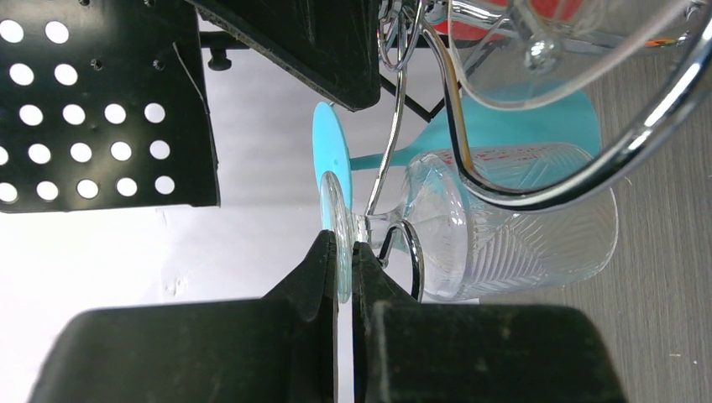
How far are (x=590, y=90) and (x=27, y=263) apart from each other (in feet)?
2.840

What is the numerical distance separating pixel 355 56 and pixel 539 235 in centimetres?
9.9

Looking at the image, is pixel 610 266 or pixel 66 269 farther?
pixel 66 269

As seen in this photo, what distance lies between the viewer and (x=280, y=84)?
67.1 cm

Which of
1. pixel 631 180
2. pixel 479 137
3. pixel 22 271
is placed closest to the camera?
pixel 479 137

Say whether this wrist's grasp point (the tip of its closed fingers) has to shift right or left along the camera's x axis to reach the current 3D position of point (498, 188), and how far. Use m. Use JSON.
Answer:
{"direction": "right", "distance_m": 0.061}

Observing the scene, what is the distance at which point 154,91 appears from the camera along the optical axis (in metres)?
0.416

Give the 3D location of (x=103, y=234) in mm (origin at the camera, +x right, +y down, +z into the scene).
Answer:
(-429, 55, 612)

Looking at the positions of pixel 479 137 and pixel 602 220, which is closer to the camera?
pixel 602 220

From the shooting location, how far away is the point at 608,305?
0.430 metres

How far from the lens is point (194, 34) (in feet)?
1.325

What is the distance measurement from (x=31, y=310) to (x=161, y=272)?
0.204 meters

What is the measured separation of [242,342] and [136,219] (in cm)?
69.6

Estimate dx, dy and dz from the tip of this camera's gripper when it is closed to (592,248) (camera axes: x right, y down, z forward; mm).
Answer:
(103, 1, 3)

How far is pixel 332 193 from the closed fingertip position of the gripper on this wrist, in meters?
0.023

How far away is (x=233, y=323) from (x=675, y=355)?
487 millimetres

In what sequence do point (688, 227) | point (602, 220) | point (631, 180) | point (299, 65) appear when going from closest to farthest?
point (299, 65), point (602, 220), point (688, 227), point (631, 180)

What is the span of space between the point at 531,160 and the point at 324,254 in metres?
0.106

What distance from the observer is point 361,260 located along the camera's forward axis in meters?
0.113

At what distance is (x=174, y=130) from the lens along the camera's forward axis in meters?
0.428

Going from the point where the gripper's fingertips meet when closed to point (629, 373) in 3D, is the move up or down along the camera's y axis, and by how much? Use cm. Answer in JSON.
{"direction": "down", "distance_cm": 17.7}

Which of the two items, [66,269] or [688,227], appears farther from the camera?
[66,269]

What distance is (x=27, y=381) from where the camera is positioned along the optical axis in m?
0.585

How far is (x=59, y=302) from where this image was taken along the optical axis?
0.597 m

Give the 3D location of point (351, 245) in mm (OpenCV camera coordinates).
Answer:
(-2, 16, 134)

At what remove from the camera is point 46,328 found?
0.592 m

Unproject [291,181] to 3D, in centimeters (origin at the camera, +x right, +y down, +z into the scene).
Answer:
(-11.9, -3.8, 67.5)
